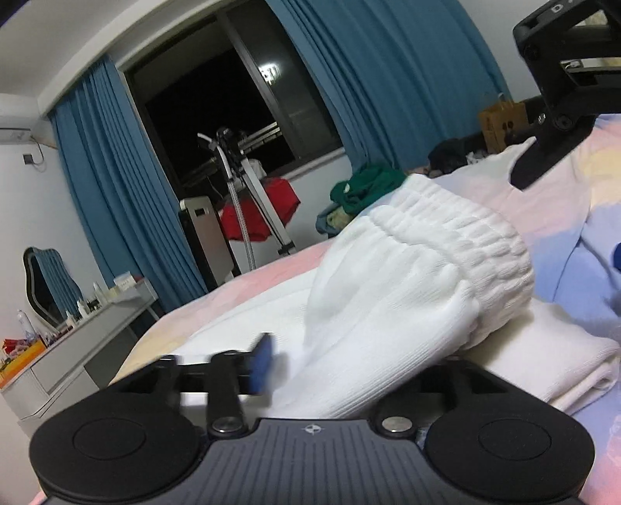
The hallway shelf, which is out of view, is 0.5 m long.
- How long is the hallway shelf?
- The hallway shelf is 0.5 m long.
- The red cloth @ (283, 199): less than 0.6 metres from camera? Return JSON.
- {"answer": false}
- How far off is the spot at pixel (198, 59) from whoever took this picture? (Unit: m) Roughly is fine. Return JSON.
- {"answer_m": 1.6}
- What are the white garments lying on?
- A pastel-coloured bed
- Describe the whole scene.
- A gripper is positioned over a bed with pastel bedding, where white ribbed-edge clothing is lying. Behind the bed are a window with blue curtains, a tripod-like stand and some red and green fabric. A white dressing table with a mirror and small items stands on the left.
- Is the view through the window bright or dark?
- Mostly dark
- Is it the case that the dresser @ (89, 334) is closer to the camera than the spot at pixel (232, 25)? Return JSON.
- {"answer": true}
